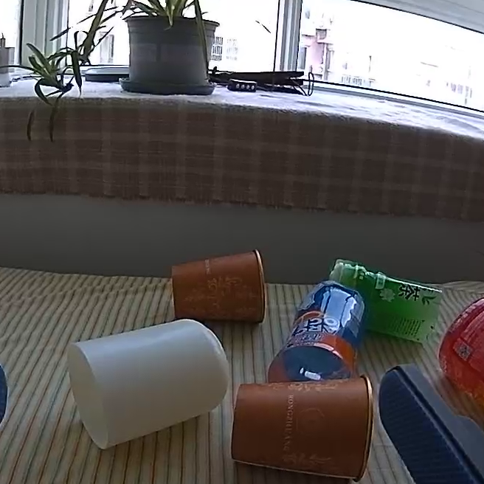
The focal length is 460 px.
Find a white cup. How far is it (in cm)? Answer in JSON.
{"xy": [143, 381], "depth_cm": 26.6}
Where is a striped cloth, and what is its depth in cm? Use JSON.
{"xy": [324, 150], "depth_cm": 57.0}
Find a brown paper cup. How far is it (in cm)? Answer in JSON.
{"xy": [303, 427], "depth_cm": 24.3}
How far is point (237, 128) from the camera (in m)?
0.560
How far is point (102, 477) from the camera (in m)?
0.256
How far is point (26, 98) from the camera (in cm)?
54.3
